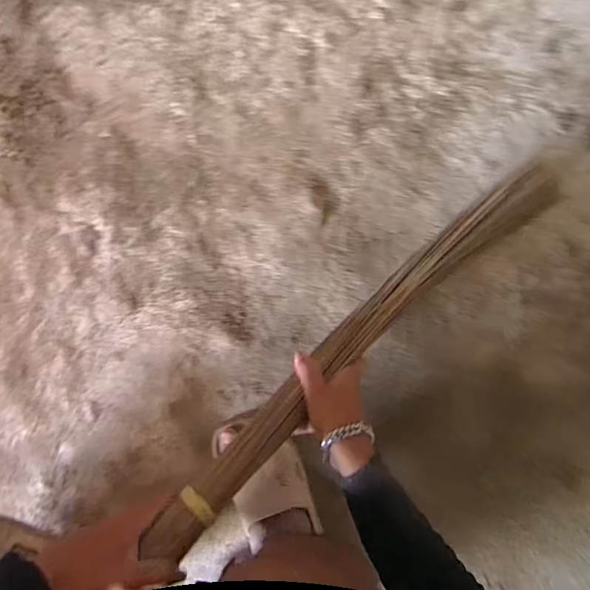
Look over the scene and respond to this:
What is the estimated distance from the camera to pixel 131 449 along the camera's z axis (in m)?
0.579

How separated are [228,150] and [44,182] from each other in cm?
23.4

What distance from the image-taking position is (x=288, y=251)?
56.0 centimetres

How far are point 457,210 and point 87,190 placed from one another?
48.4 centimetres

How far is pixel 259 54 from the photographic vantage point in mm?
546

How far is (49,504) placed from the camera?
1.864 ft

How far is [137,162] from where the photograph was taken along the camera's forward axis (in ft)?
1.762

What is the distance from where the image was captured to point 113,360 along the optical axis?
56.2cm

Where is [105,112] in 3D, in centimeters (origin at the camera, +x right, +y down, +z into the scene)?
(-23.9, -23.0, 53.2)

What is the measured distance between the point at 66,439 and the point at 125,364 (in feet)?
0.424

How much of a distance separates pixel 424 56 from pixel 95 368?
606 millimetres

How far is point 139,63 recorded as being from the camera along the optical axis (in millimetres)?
536

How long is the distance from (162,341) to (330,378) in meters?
0.238

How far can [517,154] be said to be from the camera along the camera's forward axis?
587mm

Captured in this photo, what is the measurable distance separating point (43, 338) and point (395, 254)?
0.480m

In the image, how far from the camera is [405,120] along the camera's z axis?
56.7 cm

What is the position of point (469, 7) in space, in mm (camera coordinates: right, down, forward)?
(237, -390, 572)

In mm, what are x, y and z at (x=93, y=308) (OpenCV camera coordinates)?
(-263, 18, 549)
